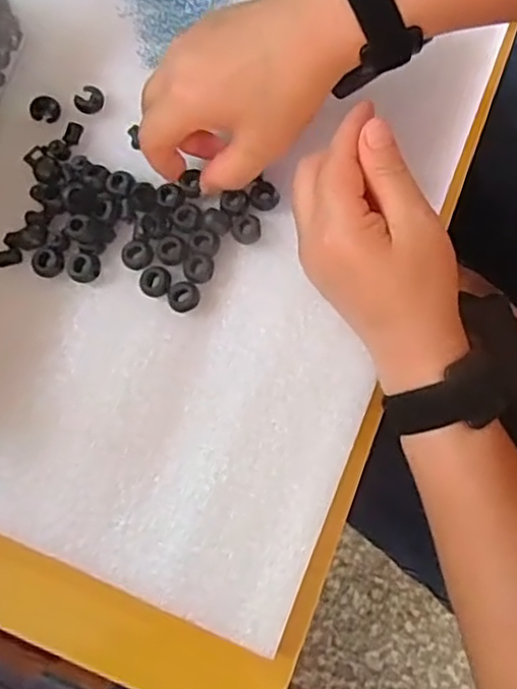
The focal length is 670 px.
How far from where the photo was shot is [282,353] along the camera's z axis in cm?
39.5

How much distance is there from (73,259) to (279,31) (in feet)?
0.597

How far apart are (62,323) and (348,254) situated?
186 millimetres

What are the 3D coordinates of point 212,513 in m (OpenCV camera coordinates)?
(-0.020, 0.084, 0.386)

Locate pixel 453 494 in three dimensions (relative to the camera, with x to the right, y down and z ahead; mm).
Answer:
(99, 71, 341)

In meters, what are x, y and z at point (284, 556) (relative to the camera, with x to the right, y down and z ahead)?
(0.018, 0.105, 0.378)

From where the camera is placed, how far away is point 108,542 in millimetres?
395

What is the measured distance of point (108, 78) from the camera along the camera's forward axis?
1.420 ft

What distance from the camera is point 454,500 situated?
34.2 cm

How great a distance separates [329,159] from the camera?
1.086ft

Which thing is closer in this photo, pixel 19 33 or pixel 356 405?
pixel 356 405

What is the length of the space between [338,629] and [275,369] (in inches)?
21.32

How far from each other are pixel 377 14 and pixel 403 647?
726 millimetres

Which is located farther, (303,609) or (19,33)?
(19,33)

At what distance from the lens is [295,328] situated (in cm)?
39.7

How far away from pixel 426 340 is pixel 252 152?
0.451ft

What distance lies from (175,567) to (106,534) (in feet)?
0.135

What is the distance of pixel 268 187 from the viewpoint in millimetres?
401

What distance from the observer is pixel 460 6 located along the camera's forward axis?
1.011 feet

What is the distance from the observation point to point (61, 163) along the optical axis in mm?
424
